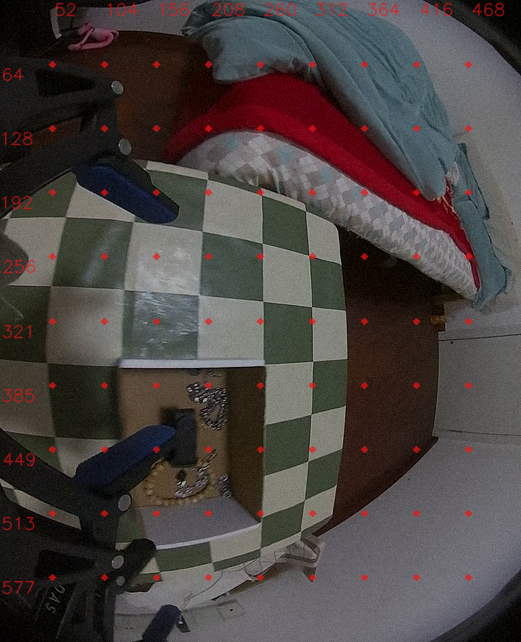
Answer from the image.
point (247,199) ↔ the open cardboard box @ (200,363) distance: 23.2 cm.
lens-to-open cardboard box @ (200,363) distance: 18.2 cm.
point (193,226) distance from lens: 26.2 cm.
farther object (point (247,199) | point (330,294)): Point (330,294).
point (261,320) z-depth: 29.6 cm.
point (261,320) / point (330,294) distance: 13.1 cm.
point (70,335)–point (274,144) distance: 37.1 cm.
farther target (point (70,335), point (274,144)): Point (274,144).
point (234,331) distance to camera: 27.7 cm.
